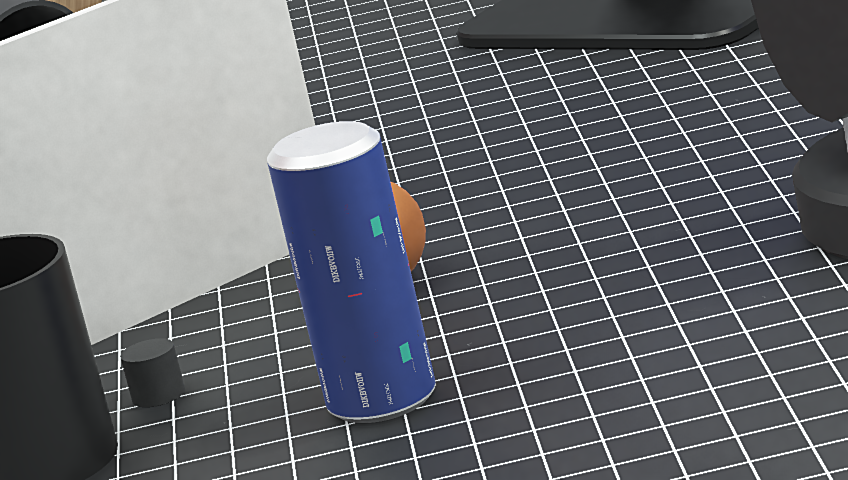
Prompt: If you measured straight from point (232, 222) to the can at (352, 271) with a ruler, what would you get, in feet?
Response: 0.8ft

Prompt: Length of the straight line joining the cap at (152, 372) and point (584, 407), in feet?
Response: 0.8ft

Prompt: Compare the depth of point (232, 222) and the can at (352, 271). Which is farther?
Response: point (232, 222)

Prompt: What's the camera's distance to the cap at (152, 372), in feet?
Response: 4.5ft

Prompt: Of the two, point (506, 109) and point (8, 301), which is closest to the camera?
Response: point (8, 301)

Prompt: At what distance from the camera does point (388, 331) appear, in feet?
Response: 4.2ft

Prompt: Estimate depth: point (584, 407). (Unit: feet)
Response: 4.2ft

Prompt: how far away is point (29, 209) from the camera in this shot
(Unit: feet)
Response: 4.7ft

